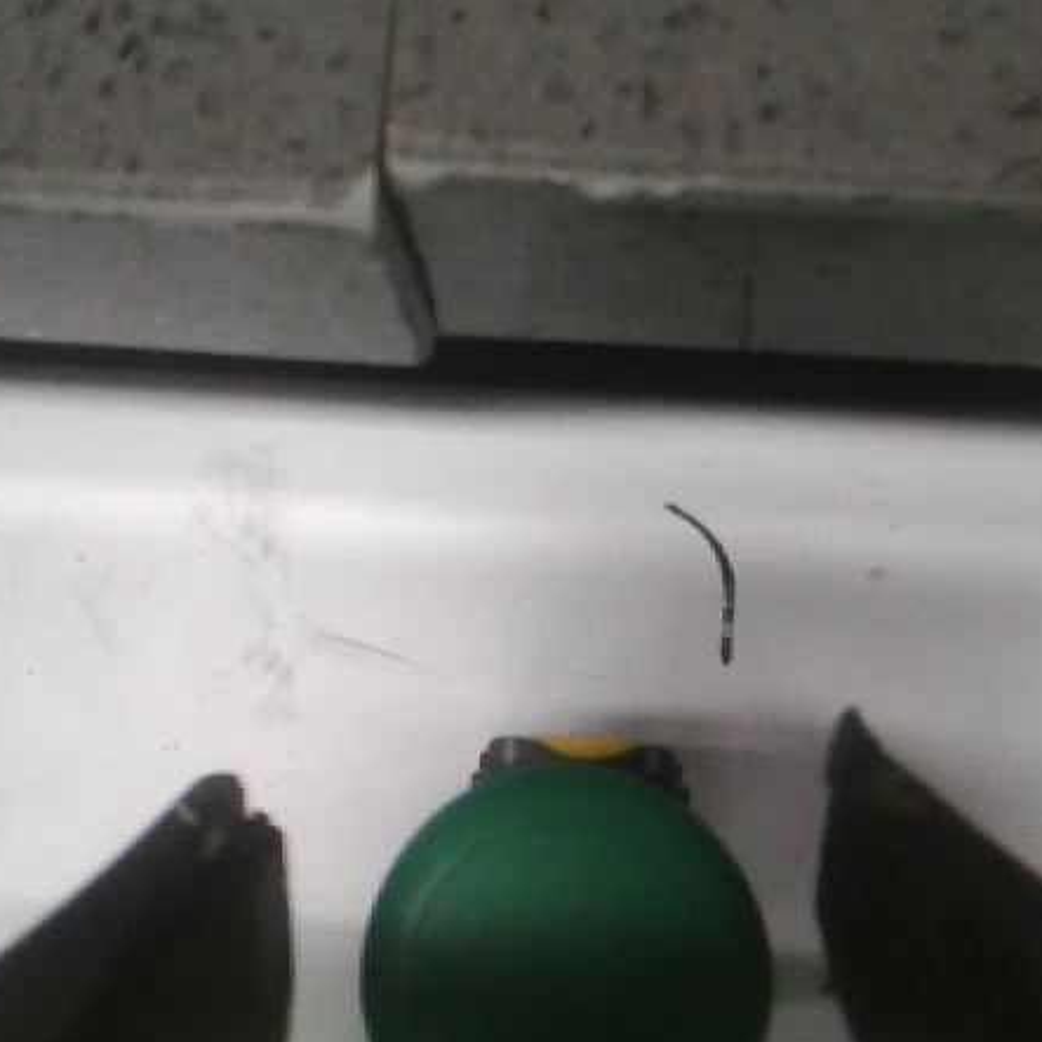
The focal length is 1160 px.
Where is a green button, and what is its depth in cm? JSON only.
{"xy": [570, 963], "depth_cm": 10.7}
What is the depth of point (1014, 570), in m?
0.187
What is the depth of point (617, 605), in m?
0.188
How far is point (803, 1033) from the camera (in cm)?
17.6
